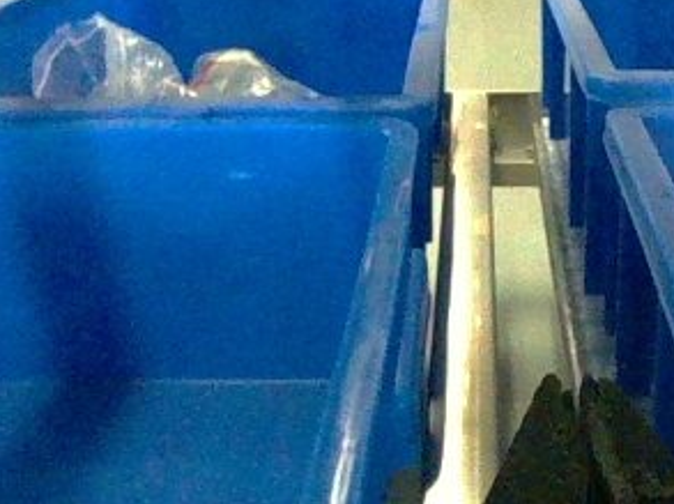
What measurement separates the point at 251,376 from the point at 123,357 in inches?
2.87

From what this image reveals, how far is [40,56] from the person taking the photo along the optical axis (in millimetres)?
783

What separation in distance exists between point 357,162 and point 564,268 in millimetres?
176

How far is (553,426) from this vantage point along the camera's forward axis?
9.0 cm

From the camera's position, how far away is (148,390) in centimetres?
55.9

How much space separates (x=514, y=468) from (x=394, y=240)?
27.7 centimetres

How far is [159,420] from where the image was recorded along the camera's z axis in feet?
1.765

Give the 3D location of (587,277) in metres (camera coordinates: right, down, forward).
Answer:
(0.137, 0.014, 0.496)

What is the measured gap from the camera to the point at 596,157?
0.479m

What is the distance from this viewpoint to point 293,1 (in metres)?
0.928

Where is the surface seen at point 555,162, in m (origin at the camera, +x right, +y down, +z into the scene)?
(0.190, -0.078, 0.787)

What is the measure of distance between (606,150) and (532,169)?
472mm

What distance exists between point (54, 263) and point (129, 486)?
12.7 centimetres

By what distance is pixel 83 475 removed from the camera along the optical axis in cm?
51.1

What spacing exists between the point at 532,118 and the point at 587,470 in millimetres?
900

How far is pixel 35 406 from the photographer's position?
1.832 feet

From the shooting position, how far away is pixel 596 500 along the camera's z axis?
0.272ft

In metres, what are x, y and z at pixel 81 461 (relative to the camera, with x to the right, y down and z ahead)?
(-0.131, 0.109, 0.519)
